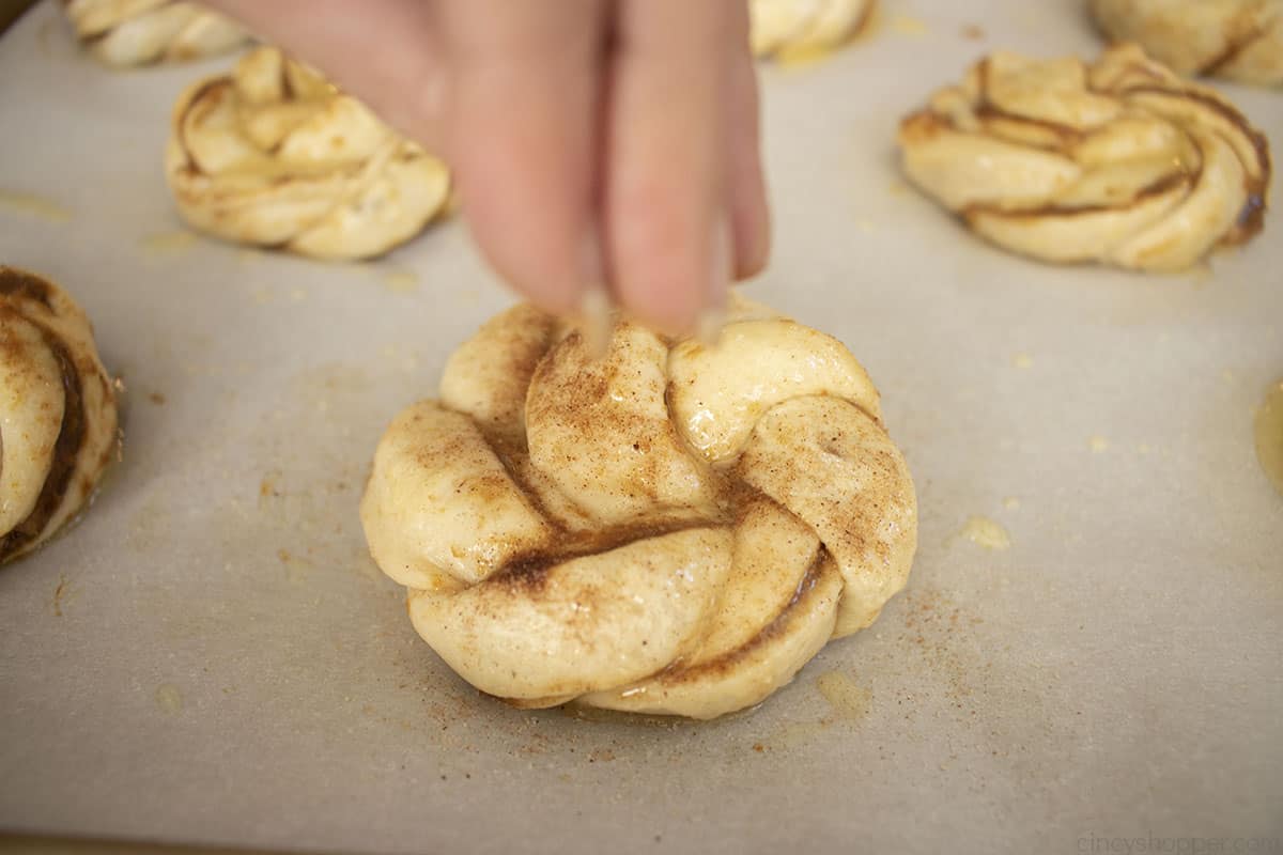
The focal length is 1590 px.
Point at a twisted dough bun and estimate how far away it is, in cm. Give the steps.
Pixel: (642, 510)
Endpoints: (365, 526), (915, 499)
Apparent size = √((915 - 365)² + (526 - 499)²) = 551 px
Real size ≈ 8.8 cm
Depth = focal length × real size / apparent size = 1590 × 8.8 / 551 = 25.4 cm
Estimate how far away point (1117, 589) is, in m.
0.278
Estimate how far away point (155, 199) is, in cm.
35.6
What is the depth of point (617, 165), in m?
0.182
